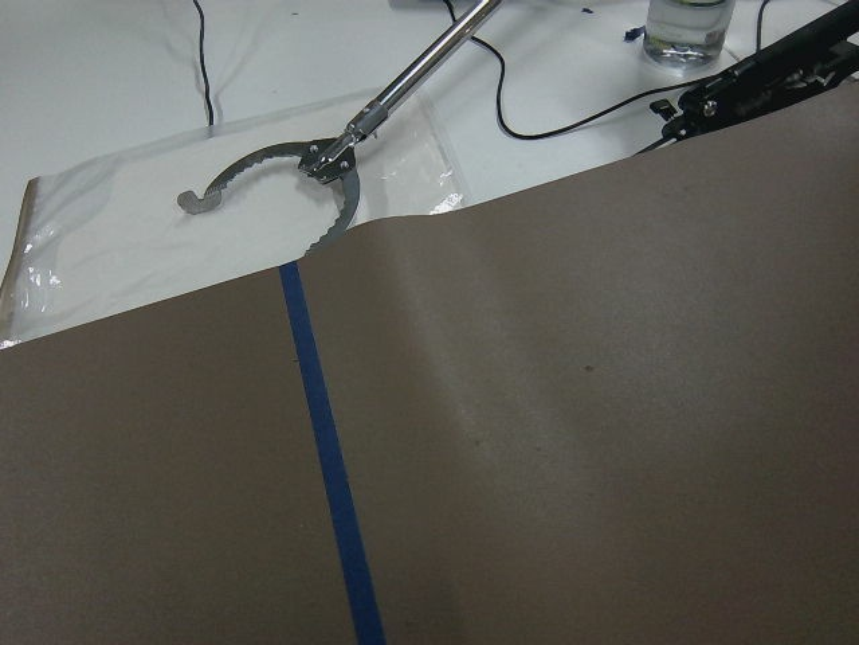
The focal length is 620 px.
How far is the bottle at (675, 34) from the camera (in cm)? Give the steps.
True span ≈ 6.5 cm
Edge pixels: (646, 34), (724, 34)
Span in pixels = 724 − 646 = 78 px
Distance from the camera = focal length × true span ÷ span in pixels = 620 × 6.5 ÷ 78 = 51.7 cm
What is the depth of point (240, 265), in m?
0.486
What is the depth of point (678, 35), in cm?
54.1
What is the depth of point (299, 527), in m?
0.258
